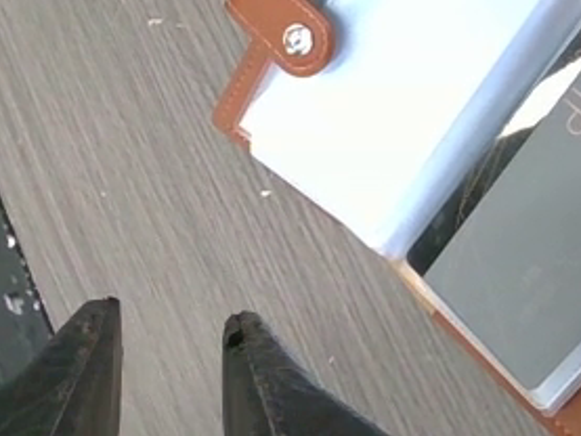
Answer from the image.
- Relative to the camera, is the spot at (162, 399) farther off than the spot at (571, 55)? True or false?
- True
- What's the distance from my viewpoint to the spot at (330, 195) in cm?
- 28.7cm
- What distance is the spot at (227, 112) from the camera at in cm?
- 30.2cm
